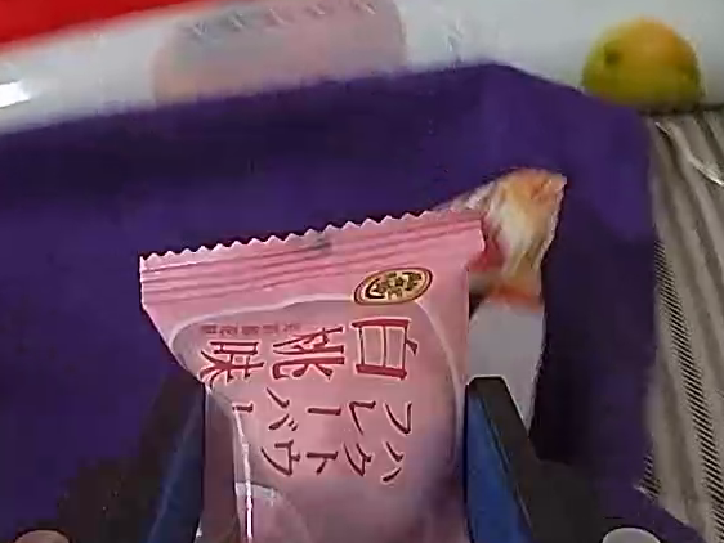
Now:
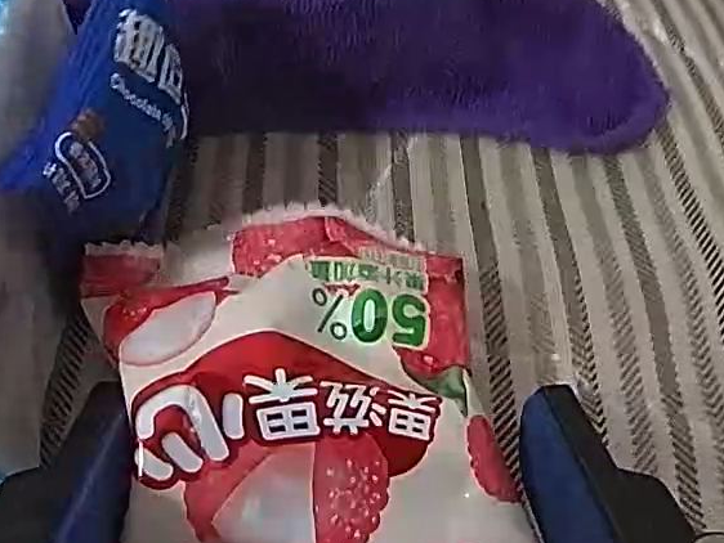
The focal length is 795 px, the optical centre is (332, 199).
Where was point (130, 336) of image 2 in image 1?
out of view
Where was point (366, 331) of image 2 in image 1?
out of view
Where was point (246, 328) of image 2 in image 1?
out of view
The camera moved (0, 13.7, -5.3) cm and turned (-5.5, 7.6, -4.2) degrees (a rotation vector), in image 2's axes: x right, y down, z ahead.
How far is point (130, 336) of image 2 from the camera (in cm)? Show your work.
In image 1: out of view, so can't triangulate
Depth ≈ 11.3 cm
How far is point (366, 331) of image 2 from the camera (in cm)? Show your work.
In image 1: out of view, so can't triangulate
Depth ≈ 11.1 cm
